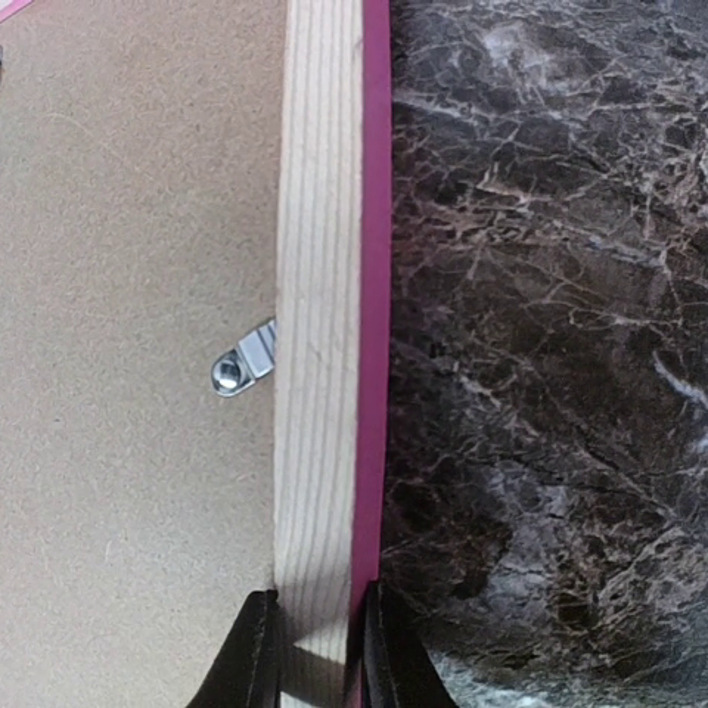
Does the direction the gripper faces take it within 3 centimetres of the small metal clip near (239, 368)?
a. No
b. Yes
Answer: a
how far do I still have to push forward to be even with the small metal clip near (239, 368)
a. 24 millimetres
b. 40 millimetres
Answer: a
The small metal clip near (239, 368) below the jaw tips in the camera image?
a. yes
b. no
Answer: b
